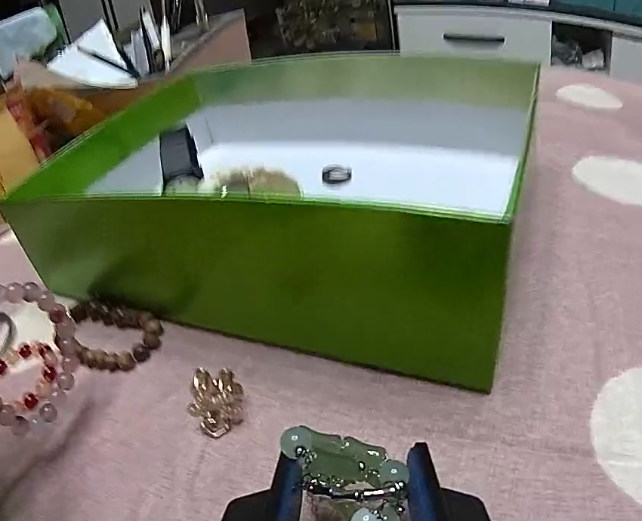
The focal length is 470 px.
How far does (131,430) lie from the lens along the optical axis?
173 millimetres

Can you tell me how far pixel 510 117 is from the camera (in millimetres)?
284

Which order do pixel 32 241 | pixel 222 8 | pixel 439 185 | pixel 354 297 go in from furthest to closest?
1. pixel 222 8
2. pixel 439 185
3. pixel 32 241
4. pixel 354 297

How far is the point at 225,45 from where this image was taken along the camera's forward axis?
534 mm

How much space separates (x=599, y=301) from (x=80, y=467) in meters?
0.240

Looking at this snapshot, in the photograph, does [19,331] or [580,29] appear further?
[580,29]

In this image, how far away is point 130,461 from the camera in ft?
0.527

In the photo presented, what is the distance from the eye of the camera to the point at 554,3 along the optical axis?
5.060 feet

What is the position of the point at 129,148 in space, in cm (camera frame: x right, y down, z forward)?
(-14.4, -8.8, 32.4)

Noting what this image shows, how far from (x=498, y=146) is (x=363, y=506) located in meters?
0.265

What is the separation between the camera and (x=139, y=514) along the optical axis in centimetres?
14.1

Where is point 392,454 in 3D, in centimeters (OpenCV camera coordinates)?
(2.4, 6.5, 14.6)

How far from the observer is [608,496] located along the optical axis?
0.115 metres

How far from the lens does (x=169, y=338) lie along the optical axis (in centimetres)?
21.4

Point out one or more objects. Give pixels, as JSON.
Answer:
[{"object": "green jade bracelet", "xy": [356, 480]}]

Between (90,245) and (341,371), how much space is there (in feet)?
0.446

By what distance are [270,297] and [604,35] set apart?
1.892m

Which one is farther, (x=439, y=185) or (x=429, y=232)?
(x=439, y=185)
